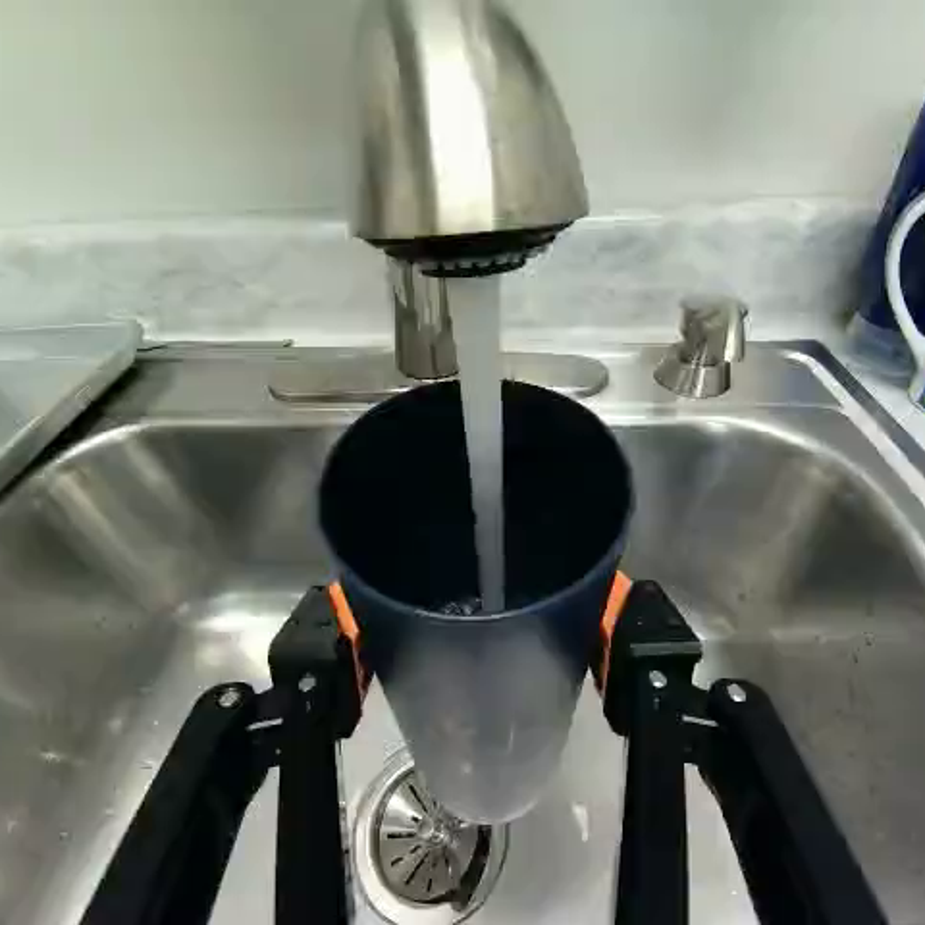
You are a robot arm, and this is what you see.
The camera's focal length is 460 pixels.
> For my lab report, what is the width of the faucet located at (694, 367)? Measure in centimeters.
4.2 centimeters.
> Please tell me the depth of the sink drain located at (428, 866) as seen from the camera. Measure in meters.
0.322 meters.
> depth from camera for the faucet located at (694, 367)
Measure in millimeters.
326 millimeters.
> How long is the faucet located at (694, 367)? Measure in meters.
0.068 meters.
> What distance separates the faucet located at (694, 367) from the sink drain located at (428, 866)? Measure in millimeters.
399 millimeters.
